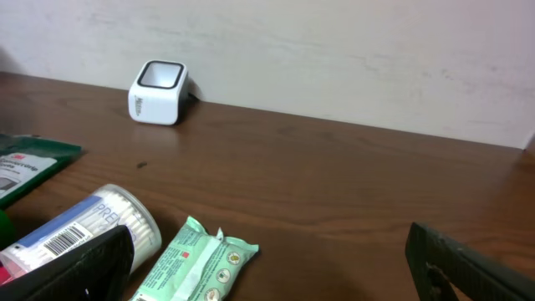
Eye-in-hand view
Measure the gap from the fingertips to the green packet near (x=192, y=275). 6.5 inches.
